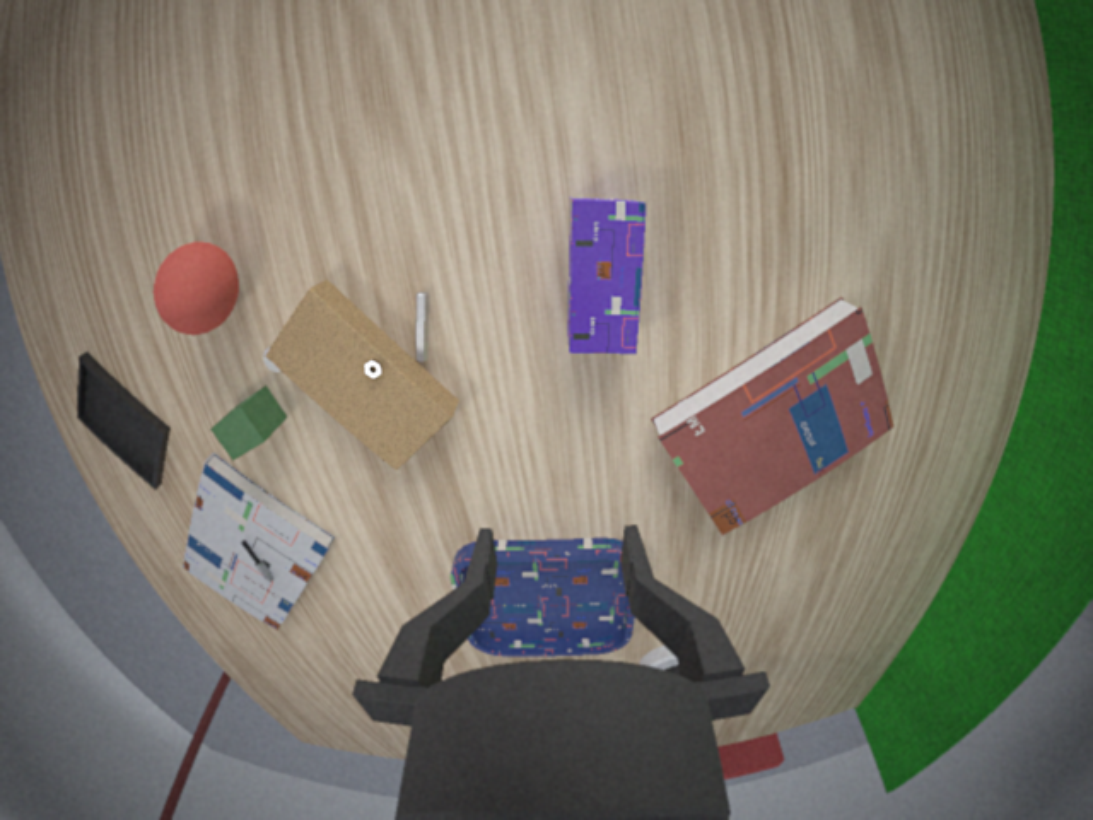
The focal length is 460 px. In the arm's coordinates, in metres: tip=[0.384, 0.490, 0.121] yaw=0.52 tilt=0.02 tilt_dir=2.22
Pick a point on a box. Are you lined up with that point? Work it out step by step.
Box: at (605, 274)
Where the gripper would land: (555, 366)
Gap right in the image ≈ 0.029 m
Gap up in the image ≈ 0.071 m
Image right, in the arm's axes = (cos(yaw), sin(yaw)) = (cos(0.52), sin(0.52)) = (0.868, 0.497)
Image up, in the arm's axes = (-sin(yaw), cos(yaw)) = (-0.497, 0.868)
Move = gap right × image right + gap up × image up = 0.029 × (0.868, 0.497) + 0.071 × (-0.497, 0.868) = (-0.010, 0.076) m
Goal = tip + move = (0.384, 0.490) + (-0.010, 0.076) = (0.374, 0.566) m
Length of the move = √((-0.010)² + 0.076²) = 0.077 m
Lined up (within 0.02 m)? 0.077 ≥ 0.02, so no
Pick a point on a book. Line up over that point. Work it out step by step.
Book: at (779, 417)
Where the gripper would land: (555, 366)
Gap right in the image ≈ 0.160 m
Gap up in the image ≈ -0.030 m
Image right, in the arm's axes = (cos(yaw), sin(yaw)) = (cos(0.52), sin(0.52)) = (0.868, 0.497)
Image up, in the arm's axes = (-sin(yaw), cos(yaw)) = (-0.497, 0.868)
Move = gap right × image right + gap up × image up = 0.160 × (0.868, 0.497) + (-0.030) × (-0.497, 0.868) = (0.154, 0.053) m
Goal = tip + move = (0.384, 0.490) + (0.154, 0.053) = (0.538, 0.543) m
Length of the move = √(0.154² + 0.053²) = 0.163 m
Lined up already (within 0.02 m)? 0.163 ≥ 0.02, so no
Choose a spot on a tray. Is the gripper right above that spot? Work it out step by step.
Tray: at (554, 598)
Where the gripper would land: (555, 366)
Gap right in the image ≈ -0.005 m
Gap up in the image ≈ -0.240 m
Image right, in the arm's axes = (cos(yaw), sin(yaw)) = (cos(0.52), sin(0.52)) = (0.868, 0.497)
Image up, in the arm's axes = (-sin(yaw), cos(yaw)) = (-0.497, 0.868)
Move = gap right × image right + gap up × image up = -0.005 × (0.868, 0.497) + (-0.240) × (-0.497, 0.868) = (0.115, -0.211) m
Goal = tip + move = (0.384, 0.490) + (0.115, -0.211) = (0.499, 0.279) m
Length of the move = √(0.115² + (-0.211)²) = 0.240 m
Lined up (within 0.02 m)? 0.240 ≥ 0.02, so no
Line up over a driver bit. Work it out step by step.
Driver bit: at (422, 327)
Where the gripper would land: (555, 366)
Gap right in the image ≈ -0.088 m
Gap up in the image ≈ 0.034 m
Image right, in the arm's axes = (cos(yaw), sin(yaw)) = (cos(0.52), sin(0.52)) = (0.868, 0.497)
Image up, in the arm's axes = (-sin(yaw), cos(yaw)) = (-0.497, 0.868)
Move = gap right × image right + gap up × image up = -0.088 × (0.868, 0.497) + 0.034 × (-0.497, 0.868) = (-0.093, -0.014) m
Goal = tip + move = (0.384, 0.490) + (-0.093, -0.014) = (0.291, 0.476) m
Length of the move = √((-0.093)² + (-0.014)²) = 0.094 m
Lined up already (within 0.02 m)? 0.094 ≥ 0.02, so no
